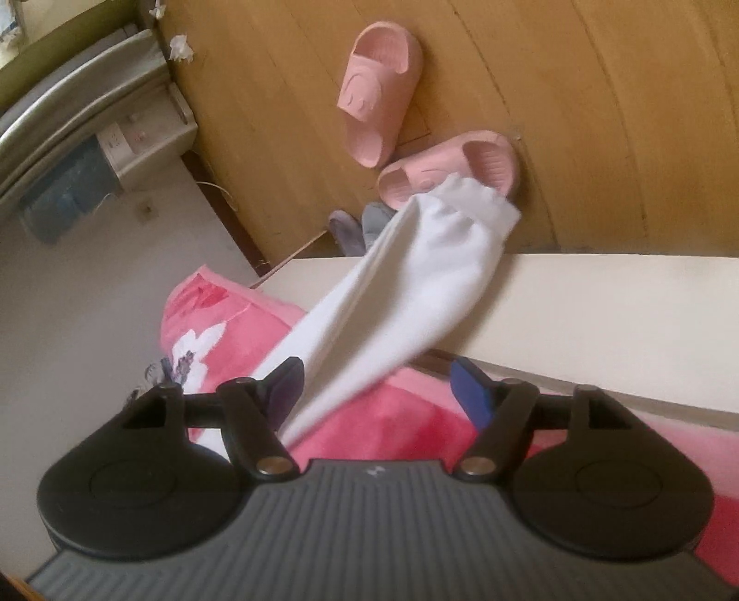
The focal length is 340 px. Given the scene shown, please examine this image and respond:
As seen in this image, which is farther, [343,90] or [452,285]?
[343,90]

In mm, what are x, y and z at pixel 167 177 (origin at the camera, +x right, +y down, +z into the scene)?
(-914, -497, 1250)

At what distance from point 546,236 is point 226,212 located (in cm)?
134.7

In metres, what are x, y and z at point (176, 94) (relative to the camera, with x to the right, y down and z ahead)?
(-0.756, -0.740, 0.984)

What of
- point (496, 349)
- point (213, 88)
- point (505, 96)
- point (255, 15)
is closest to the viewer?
point (496, 349)

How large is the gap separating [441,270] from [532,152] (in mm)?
213

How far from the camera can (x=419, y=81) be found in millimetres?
395

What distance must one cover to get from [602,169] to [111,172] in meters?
1.399

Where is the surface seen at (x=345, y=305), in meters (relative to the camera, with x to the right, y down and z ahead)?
(-0.024, 0.011, 0.259)

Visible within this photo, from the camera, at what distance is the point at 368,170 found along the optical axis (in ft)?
1.958

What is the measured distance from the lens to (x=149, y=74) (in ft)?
2.824

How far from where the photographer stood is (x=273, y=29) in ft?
1.645

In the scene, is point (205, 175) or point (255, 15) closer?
point (255, 15)

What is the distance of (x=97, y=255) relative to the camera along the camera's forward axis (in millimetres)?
1081

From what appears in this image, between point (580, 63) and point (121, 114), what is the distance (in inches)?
54.42

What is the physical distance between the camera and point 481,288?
11.08 inches

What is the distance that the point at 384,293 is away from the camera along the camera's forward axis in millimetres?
276

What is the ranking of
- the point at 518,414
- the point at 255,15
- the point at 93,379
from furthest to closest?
the point at 93,379 > the point at 255,15 > the point at 518,414

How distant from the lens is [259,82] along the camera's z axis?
645 mm

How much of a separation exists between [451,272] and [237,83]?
0.770 metres

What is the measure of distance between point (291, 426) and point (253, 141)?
2.800 ft

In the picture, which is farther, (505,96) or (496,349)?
(505,96)

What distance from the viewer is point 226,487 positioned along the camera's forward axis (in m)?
0.049
